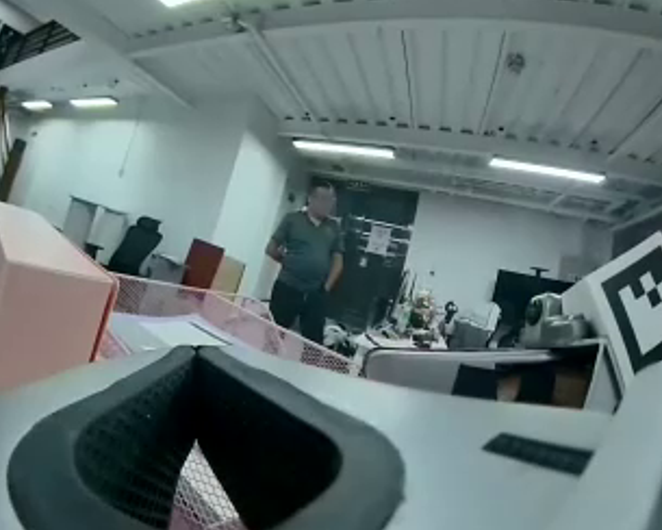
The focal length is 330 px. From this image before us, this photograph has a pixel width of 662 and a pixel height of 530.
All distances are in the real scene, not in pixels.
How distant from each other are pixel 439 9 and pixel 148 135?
3631 mm

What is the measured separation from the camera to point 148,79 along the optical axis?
111.48 inches

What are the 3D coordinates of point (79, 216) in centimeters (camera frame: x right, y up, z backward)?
(-311.2, 50.2, -327.5)

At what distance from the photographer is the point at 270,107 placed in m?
3.765

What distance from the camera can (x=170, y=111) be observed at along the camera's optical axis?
3.579 meters

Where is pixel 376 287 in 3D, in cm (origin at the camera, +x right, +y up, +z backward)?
(67.5, -33.9, -522.9)

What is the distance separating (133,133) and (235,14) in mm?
2833

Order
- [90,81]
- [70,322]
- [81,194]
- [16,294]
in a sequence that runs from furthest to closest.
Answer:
[81,194]
[90,81]
[70,322]
[16,294]

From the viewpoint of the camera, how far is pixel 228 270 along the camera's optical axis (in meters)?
3.548

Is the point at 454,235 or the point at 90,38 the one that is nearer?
the point at 90,38

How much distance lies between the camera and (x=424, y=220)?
5.134 metres

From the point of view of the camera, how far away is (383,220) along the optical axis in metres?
5.194

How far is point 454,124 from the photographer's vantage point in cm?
346.2

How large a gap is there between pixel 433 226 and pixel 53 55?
5.962m

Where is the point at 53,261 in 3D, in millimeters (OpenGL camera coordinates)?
(-140, -6, -130)

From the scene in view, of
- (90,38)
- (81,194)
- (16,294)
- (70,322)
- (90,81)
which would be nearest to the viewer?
(16,294)

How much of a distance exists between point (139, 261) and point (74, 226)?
4.600 feet

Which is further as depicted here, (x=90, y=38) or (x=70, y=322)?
(x=90, y=38)

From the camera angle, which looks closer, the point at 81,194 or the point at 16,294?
the point at 16,294

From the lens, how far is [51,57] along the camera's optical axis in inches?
103.89

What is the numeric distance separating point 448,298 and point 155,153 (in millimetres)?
4584

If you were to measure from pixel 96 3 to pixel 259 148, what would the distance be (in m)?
2.478

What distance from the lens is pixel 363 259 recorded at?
5239mm
